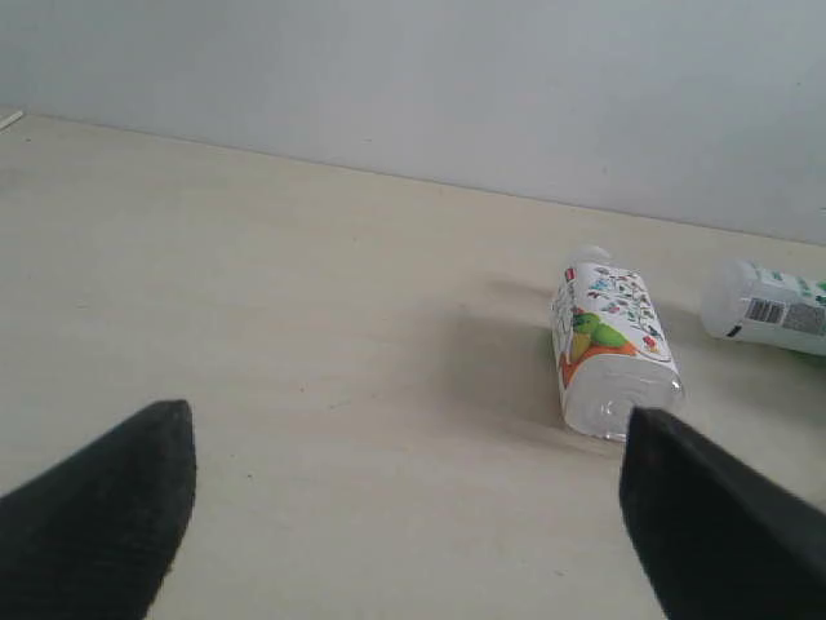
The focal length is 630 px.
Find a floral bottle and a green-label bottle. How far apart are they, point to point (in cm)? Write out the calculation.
Floral bottle: pixel (609, 351), depth ≈ 36.2 cm
Green-label bottle: pixel (772, 308), depth ≈ 47.5 cm
Offset across the image ≈ 15.6 cm
Depth offset = 47.5 - 36.2 = 11.3 cm
Total distance = √(offset across the image² + depth offset²) = √(15.6² + 11.3²) = 19.3 cm
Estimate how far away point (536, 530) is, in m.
0.328
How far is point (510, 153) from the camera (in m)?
0.666
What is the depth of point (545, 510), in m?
0.339
